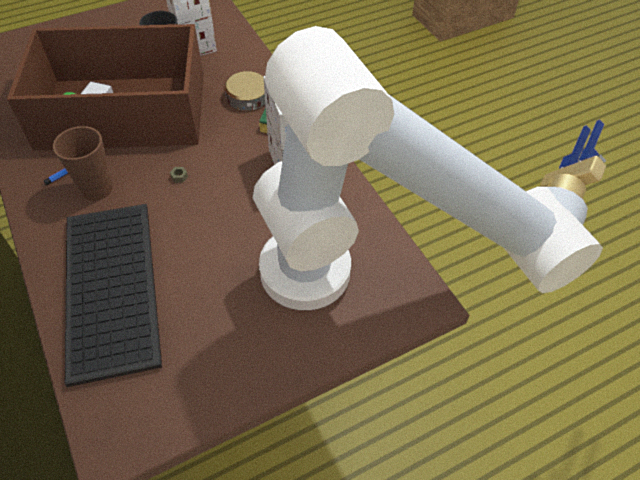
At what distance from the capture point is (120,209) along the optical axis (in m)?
1.011

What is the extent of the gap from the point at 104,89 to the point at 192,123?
205 mm

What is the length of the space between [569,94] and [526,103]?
0.192 m

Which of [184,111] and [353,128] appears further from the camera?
[184,111]

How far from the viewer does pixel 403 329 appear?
0.899 meters

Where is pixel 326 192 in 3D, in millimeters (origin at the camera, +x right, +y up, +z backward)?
(8, 59, -756)

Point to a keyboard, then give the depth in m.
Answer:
(110, 296), 0.910 m

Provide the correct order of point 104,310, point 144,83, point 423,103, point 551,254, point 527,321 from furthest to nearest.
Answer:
1. point 423,103
2. point 527,321
3. point 144,83
4. point 104,310
5. point 551,254

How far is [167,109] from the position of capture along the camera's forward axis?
3.454 feet

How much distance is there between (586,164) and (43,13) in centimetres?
257.0

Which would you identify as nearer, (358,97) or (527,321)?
(358,97)

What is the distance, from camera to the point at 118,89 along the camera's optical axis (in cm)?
121.0

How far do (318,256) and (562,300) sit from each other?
1.265 meters

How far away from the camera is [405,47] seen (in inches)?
101.70

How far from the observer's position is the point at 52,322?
2.948 feet

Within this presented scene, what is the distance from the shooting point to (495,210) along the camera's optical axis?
0.794 meters

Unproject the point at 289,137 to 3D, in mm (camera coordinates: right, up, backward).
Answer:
(-36, 121, -717)

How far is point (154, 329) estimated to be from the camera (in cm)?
87.8
